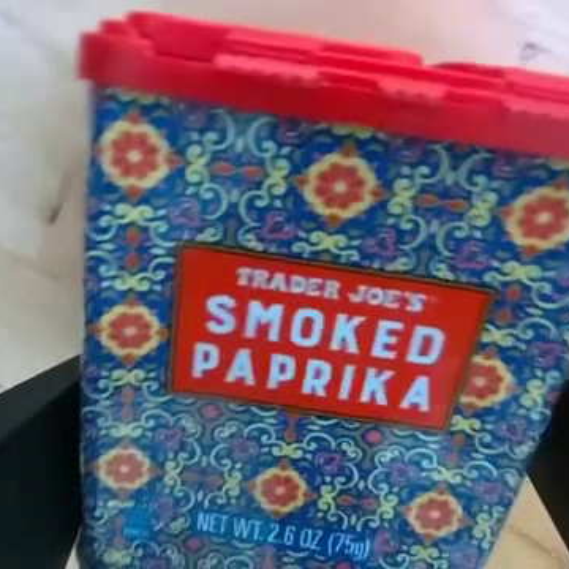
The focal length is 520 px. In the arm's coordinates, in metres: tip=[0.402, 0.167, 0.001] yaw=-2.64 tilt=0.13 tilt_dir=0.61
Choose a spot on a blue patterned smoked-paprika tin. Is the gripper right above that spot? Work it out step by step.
Blue patterned smoked-paprika tin: at (353, 331)
Going straight down, the gripper lands at: (319, 369)
Error right in the image: about 0.004 m
Error up in the image: about 0.028 m
Image right, in the arm's axes = (cos(yaw), sin(yaw)) = (cos(-2.64), sin(-2.64)) = (-0.877, -0.481)
Image up, in the arm's axes = (-sin(yaw), cos(yaw)) = (0.481, -0.877)
Move = error right * image right + error up * image up = 0.004 * (-0.877, -0.481) + 0.028 * (0.481, -0.877) = (0.010, -0.026) m
New position = tip + move = (0.402, 0.167) + (0.010, -0.026) = (0.412, 0.141) m
Length of the move = sqrt(0.010^2 + (-0.026)^2) = 0.028 m
Lined up (within 0.02 m)? 0.028 >= 0.02, so no
